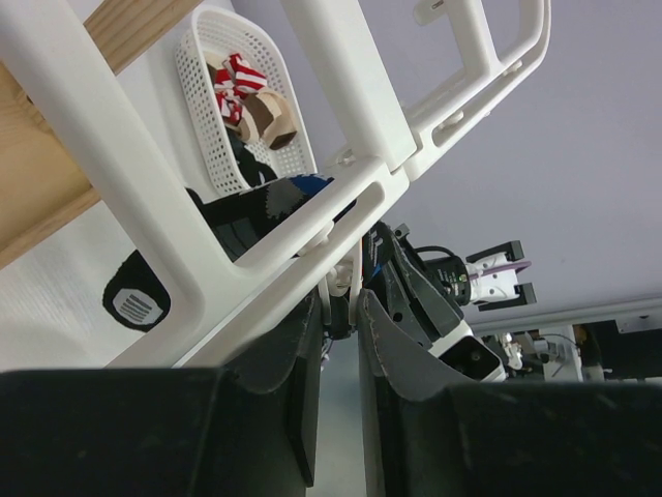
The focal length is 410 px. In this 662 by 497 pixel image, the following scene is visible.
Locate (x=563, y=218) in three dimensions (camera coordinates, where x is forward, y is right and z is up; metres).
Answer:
(0.812, 0.460, 0.061)

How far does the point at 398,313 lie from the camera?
30.8 cm

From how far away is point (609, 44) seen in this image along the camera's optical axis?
678 millimetres

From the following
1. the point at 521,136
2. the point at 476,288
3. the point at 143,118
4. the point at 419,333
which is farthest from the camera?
the point at 521,136

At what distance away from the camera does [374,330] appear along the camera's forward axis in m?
0.102

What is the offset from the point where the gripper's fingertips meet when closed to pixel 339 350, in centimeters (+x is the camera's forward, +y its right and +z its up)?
(75.3, 0.7, -20.7)

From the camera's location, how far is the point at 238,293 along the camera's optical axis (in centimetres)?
10.1

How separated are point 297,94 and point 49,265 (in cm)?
67.2

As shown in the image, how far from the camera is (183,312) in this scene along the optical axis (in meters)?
0.096

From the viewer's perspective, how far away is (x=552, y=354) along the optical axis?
111.6cm

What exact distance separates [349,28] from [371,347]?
0.275ft

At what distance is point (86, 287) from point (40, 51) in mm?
499

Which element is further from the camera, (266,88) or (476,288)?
(266,88)

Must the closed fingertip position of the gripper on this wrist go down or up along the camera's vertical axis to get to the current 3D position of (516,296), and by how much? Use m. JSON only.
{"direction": "down", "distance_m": 0.047}

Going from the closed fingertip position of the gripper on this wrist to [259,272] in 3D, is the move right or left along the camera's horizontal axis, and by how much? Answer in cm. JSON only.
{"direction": "left", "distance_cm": 2.1}

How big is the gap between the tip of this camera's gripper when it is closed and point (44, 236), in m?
0.430

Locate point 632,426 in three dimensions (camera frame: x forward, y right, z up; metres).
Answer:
(0.030, 0.023, -0.013)

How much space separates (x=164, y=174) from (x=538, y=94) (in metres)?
0.827

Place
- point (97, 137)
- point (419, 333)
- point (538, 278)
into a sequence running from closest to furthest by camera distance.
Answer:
point (97, 137)
point (419, 333)
point (538, 278)

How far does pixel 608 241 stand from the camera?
0.794m

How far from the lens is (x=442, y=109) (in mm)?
168

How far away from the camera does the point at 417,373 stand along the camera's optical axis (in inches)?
2.95

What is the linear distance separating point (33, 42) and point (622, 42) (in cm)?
85.9

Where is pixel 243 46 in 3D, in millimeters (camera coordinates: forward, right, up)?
(805, -186, 407)

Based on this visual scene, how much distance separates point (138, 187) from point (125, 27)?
0.374 metres
